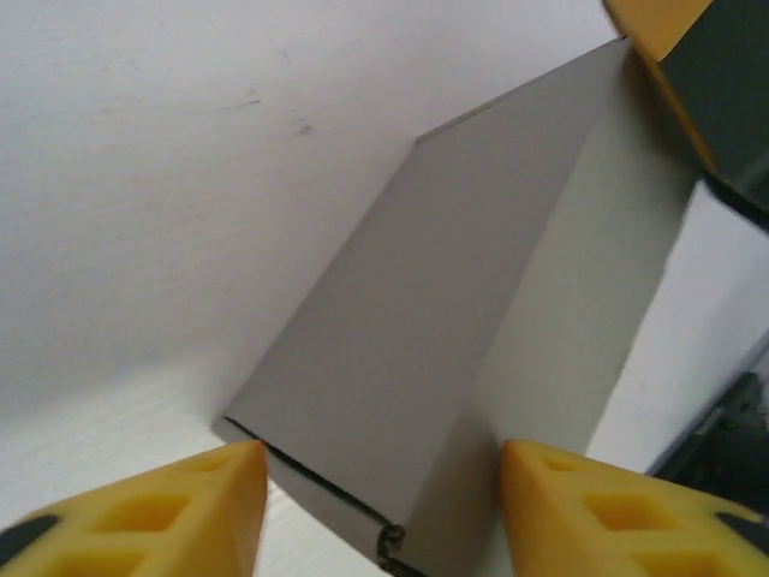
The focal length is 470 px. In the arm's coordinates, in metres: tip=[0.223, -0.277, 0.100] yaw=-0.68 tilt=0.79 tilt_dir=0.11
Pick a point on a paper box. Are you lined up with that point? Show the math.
Paper box: pixel (433, 313)
Spot straight below the gripper: (389, 463)
Offset right in the picture ≈ 0.020 m
Offset up in the picture ≈ 0.030 m
Picture right, in the arm's axes = (cos(yaw), sin(yaw)) = (cos(-0.68), sin(-0.68)) = (0.778, -0.629)
Picture up, in the arm's axes = (-sin(yaw), cos(yaw)) = (0.629, 0.778)
Move = offset right · picture right + offset up · picture up = 0.020 · (0.778, -0.629) + 0.030 · (0.629, 0.778) = (0.034, 0.011) m
New position = tip + move = (0.223, -0.277) + (0.034, 0.011) = (0.257, -0.266) m
Length of the move = √(0.034² + 0.011²) = 0.036 m
Lined up (within 0.02 m)? 0.036 ≥ 0.02, so no
